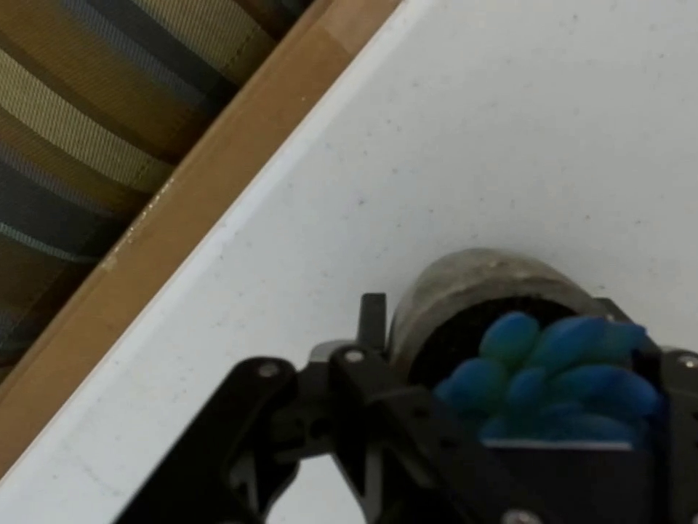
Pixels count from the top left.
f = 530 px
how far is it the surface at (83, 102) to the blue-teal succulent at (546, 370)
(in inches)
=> Roughly 7.8 inches.
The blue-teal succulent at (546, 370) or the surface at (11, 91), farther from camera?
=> It's the surface at (11, 91).
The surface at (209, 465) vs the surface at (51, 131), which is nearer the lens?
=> That would be the surface at (209, 465).
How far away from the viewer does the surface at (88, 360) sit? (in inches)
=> Close to 9.1 inches.
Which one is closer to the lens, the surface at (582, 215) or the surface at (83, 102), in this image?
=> I'd say the surface at (582, 215).
